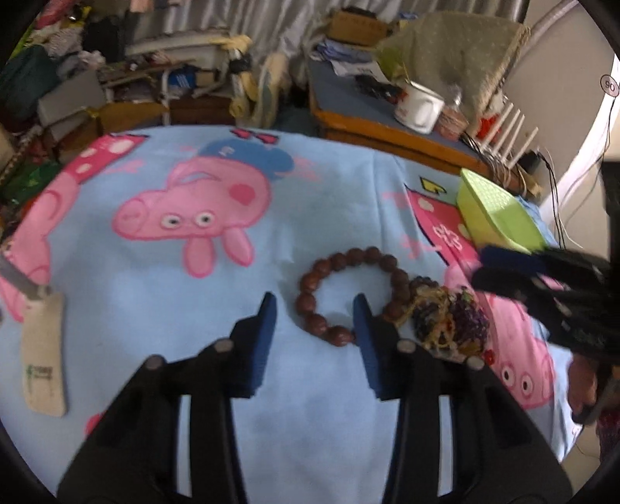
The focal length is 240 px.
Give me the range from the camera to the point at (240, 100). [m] 0.869 m.
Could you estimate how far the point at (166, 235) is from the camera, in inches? About 7.1 in.
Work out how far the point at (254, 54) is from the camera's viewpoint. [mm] Depth: 1103 mm.
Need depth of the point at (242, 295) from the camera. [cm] The point at (242, 295) sits about 16.6 cm away.
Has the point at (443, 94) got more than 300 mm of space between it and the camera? yes
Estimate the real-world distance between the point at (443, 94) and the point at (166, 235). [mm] About 650 mm apart.
